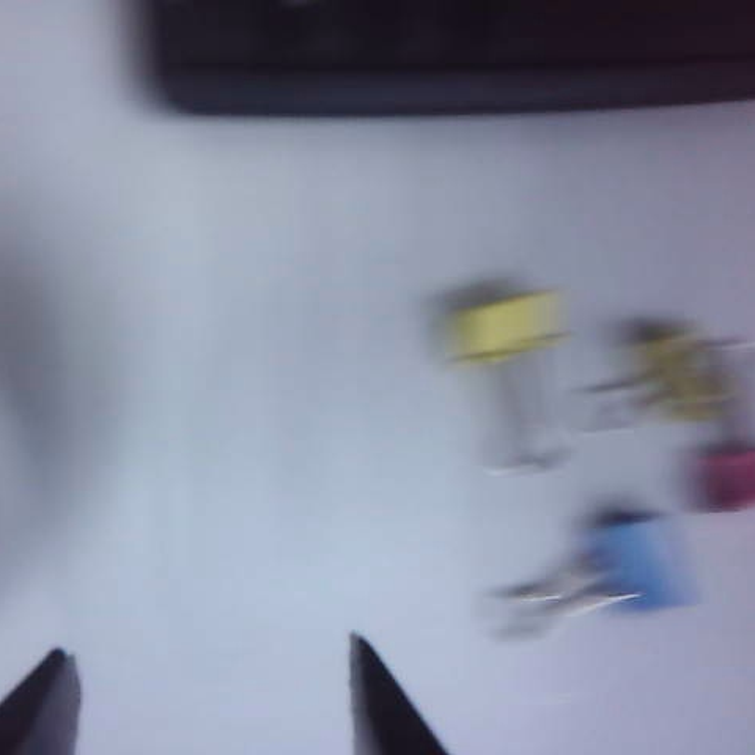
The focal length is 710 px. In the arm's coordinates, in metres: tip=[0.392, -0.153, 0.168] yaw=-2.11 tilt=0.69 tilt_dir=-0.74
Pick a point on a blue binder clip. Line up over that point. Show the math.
Blue binder clip: at (639, 560)
Where the gripper would land: (186, 584)
Error right in the picture: about 0.125 m
Error up in the picture: about 0.008 m
Picture right, in the arm's axes = (cos(yaw), sin(yaw)) = (cos(-2.11), sin(-2.11)) = (-0.513, -0.858)
Picture up, in the arm's axes = (-sin(yaw), cos(yaw)) = (0.858, -0.513)
Move = error right * picture right + error up * picture up = 0.125 * (-0.513, -0.858) + 0.008 * (0.858, -0.513) = (-0.057, -0.111) m
Goal = tip + move = (0.392, -0.153) + (-0.057, -0.111) = (0.335, -0.264) m
Length of the move = sqrt((-0.057)^2 + (-0.111)^2) = 0.125 m
Lined up before the move (within 0.02 m)? 0.125 >= 0.02, so no
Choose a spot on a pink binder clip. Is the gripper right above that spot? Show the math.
Pink binder clip: at (736, 477)
Where the gripper would land: (186, 584)
Error right in the picture: about 0.158 m
Error up in the picture: about 0.032 m
Picture right, in the arm's axes = (cos(yaw), sin(yaw)) = (cos(-2.11), sin(-2.11)) = (-0.513, -0.858)
Picture up, in the arm's axes = (-sin(yaw), cos(yaw)) = (0.858, -0.513)
Move = error right * picture right + error up * picture up = 0.158 * (-0.513, -0.858) + 0.032 * (0.858, -0.513) = (-0.054, -0.152) m
Goal = tip + move = (0.392, -0.153) + (-0.054, -0.152) = (0.338, -0.305) m
Length of the move = sqrt((-0.054)^2 + (-0.152)^2) = 0.161 m
Lined up (within 0.02 m)? 0.161 >= 0.02, so no
